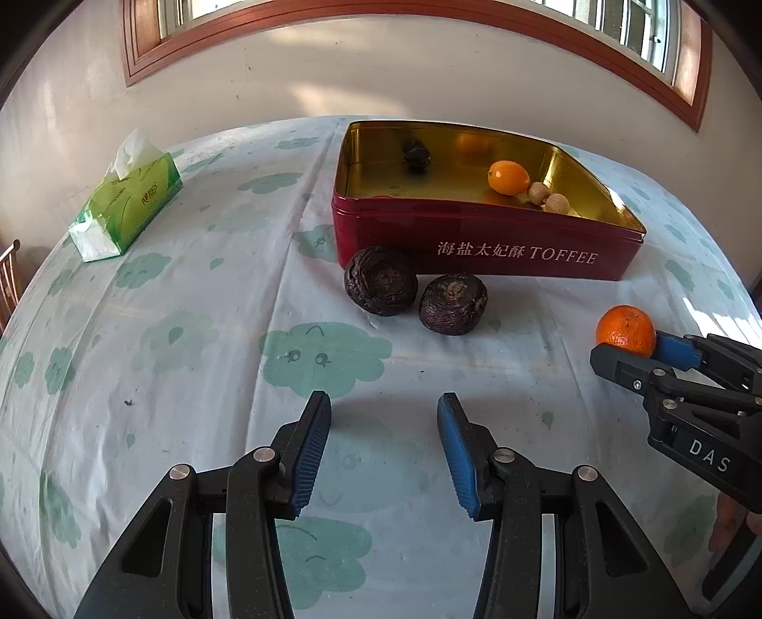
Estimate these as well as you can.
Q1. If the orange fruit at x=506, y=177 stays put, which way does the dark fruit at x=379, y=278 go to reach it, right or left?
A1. right

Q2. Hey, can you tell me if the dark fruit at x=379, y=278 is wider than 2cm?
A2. yes

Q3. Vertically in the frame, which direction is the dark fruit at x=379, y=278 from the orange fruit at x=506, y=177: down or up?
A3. down

